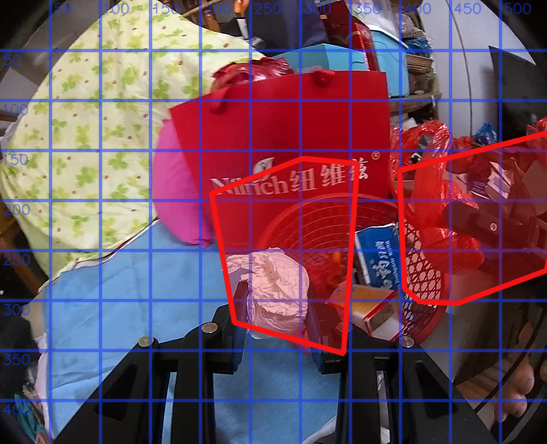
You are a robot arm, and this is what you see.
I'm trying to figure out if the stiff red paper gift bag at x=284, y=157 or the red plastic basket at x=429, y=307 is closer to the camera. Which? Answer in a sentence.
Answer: Comparing how far the stiff red paper gift bag at x=284, y=157 and the red plastic basket at x=429, y=307 are from the camera, the nearer is the red plastic basket.
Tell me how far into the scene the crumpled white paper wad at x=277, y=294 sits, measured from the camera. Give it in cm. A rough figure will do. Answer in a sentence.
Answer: Along the camera's viewing axis, the crumpled white paper wad at x=277, y=294 is 10 centimeters out.
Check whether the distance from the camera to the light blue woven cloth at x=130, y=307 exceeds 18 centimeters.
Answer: yes
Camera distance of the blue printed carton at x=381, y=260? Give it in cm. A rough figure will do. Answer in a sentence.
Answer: From the lens, the blue printed carton at x=381, y=260 is about 22 centimeters away.
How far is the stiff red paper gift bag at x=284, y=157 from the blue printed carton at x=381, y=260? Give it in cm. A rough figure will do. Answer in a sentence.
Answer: distance from the stiff red paper gift bag at x=284, y=157 to the blue printed carton at x=381, y=260 is roughly 18 centimeters
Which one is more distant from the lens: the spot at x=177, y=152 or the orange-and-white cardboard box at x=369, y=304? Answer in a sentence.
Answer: Checking the spot at x=177, y=152 against the orange-and-white cardboard box at x=369, y=304, the farther from the camera turns out to be the spot at x=177, y=152.
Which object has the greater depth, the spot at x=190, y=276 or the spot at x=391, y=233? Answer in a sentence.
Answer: Between the spot at x=391, y=233 and the spot at x=190, y=276, the one that lies farther from the camera is the spot at x=190, y=276.
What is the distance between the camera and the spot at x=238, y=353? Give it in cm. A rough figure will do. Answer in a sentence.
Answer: The distance between the lens and the spot at x=238, y=353 is 7 centimeters.
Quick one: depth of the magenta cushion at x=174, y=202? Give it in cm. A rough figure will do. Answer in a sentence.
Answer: The magenta cushion at x=174, y=202 is at a depth of 49 centimeters.
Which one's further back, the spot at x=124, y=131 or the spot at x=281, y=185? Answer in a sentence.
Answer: Between the spot at x=124, y=131 and the spot at x=281, y=185, the one lying at greater depth is the spot at x=124, y=131.
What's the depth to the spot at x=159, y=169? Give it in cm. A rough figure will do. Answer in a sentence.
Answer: The image puts the spot at x=159, y=169 at a depth of 52 centimeters.
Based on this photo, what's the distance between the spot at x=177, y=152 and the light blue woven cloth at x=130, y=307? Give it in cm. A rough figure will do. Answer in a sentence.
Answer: Going straight from the spot at x=177, y=152 to the light blue woven cloth at x=130, y=307 covers 40 centimeters.
